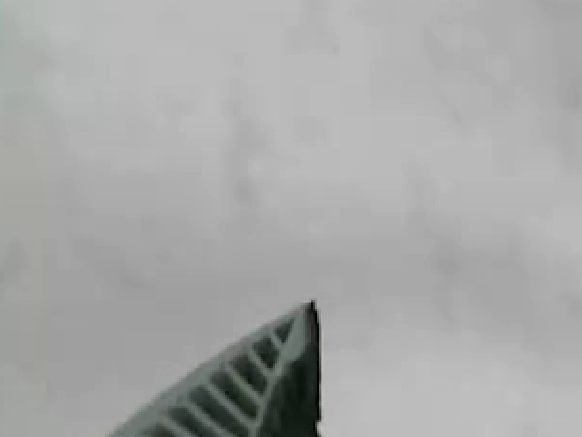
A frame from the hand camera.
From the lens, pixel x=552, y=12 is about 17 cm away.
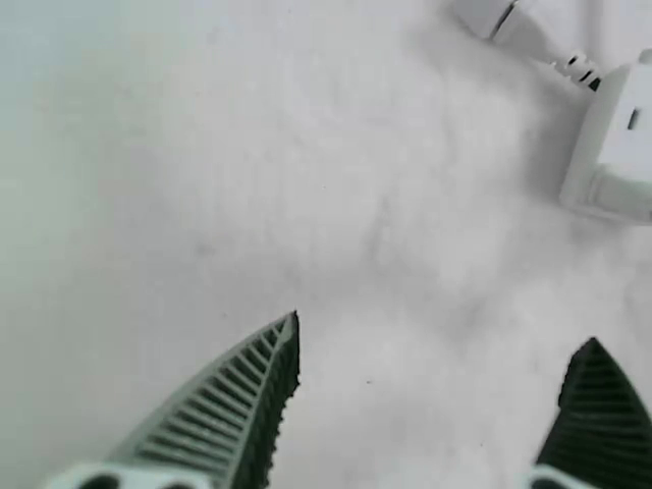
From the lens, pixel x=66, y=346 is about 18 cm away.
